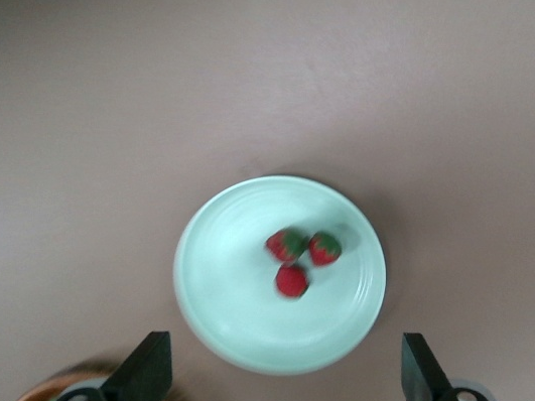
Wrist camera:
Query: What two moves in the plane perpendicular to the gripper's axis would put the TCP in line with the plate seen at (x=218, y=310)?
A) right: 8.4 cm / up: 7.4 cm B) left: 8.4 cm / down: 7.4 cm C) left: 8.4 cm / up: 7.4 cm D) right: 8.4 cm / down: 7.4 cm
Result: B
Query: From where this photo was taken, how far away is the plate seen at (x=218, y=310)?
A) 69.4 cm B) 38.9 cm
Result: B
